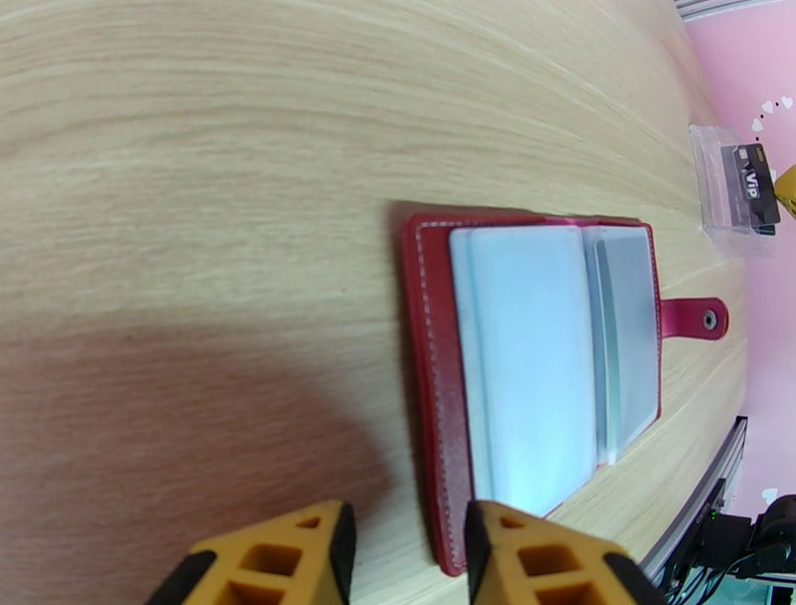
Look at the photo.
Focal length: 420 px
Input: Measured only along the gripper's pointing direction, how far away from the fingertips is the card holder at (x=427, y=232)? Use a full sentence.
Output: Ignoring sideways offset, the card holder at (x=427, y=232) is ahead of the fingertips along the tool axis by 1.5 in.
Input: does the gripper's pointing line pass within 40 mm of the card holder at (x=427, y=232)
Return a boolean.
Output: false
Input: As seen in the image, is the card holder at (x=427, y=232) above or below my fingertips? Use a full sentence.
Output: The card holder at (x=427, y=232) appears above the fingertips in the image.
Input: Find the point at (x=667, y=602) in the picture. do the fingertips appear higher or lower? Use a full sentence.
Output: The fingertips are higher in the picture.
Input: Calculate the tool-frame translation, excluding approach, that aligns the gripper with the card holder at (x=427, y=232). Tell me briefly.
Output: Shift 0.2 in to the right and 2.2 in up.
